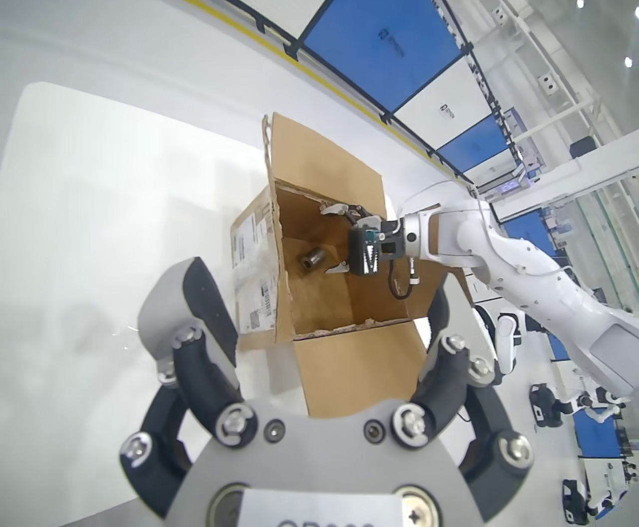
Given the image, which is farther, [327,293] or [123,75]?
[123,75]

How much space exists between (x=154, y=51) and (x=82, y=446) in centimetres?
172.8

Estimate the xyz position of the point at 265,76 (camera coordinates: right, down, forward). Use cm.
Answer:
(-46.1, -141.0, 173.7)

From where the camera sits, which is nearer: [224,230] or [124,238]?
[124,238]

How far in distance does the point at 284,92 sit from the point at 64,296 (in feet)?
6.882

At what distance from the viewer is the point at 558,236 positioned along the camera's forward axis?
594.9cm

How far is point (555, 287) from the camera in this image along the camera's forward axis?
0.317m

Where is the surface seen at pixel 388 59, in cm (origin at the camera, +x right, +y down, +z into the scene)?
(60.4, -199.2, 223.7)

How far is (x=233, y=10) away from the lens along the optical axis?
1679mm

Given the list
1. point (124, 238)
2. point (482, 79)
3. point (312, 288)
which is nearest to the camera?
point (124, 238)

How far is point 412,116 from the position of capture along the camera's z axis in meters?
3.018

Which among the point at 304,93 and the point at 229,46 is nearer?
the point at 229,46

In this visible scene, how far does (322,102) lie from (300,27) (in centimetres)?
57.2

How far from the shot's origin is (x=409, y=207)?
9.248ft

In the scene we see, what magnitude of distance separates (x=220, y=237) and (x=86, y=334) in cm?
23.8

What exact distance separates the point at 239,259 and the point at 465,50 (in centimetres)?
318.4

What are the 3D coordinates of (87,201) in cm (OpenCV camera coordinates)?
(-34.3, -8.9, 32.2)

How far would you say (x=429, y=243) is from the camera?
1.264 ft

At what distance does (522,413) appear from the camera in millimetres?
3037

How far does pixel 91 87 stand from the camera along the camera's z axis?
2.976 ft

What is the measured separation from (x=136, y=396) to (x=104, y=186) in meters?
0.307

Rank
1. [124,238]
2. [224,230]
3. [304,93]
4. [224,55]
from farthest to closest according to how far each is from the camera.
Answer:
[304,93], [224,55], [224,230], [124,238]

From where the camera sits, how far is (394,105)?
110.25 inches
